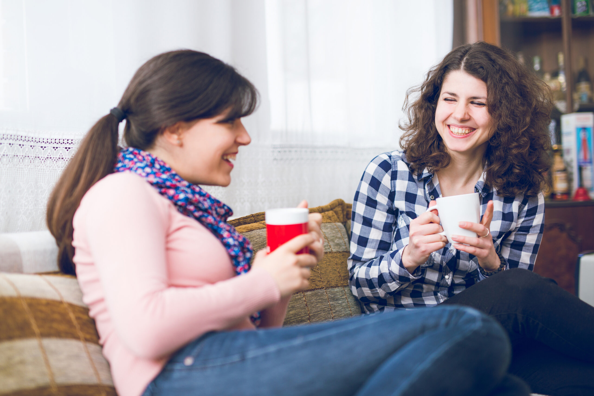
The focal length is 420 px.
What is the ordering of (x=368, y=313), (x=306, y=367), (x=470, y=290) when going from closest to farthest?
1. (x=306, y=367)
2. (x=470, y=290)
3. (x=368, y=313)

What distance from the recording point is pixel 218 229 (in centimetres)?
84

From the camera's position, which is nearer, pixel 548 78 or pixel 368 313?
pixel 368 313

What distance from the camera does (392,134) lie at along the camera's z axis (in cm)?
188

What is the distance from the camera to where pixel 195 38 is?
142 centimetres

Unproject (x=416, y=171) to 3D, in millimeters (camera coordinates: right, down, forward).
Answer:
(373, -84, 1320)

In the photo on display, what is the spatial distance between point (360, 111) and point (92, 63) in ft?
3.36

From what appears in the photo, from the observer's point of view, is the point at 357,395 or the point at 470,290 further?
the point at 470,290

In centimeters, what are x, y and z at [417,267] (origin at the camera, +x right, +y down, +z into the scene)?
(33, 19, 115)

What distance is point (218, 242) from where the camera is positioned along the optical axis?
78 centimetres

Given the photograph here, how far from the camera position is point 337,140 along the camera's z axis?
1.73m

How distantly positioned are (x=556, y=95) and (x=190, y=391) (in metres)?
2.46

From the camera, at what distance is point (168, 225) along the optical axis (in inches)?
28.8

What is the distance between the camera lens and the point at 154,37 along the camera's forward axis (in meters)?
1.34

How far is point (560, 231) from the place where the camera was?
2.04 meters

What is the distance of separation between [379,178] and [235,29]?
76cm

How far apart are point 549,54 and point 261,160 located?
1.86 metres

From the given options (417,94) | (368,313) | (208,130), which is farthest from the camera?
(417,94)

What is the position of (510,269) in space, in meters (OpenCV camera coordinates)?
(0.55, 0.19, 1.09)

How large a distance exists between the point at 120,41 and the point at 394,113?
3.74ft

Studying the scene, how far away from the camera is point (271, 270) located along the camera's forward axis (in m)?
0.69

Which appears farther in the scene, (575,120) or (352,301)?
(575,120)

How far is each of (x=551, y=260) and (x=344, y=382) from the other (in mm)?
1803
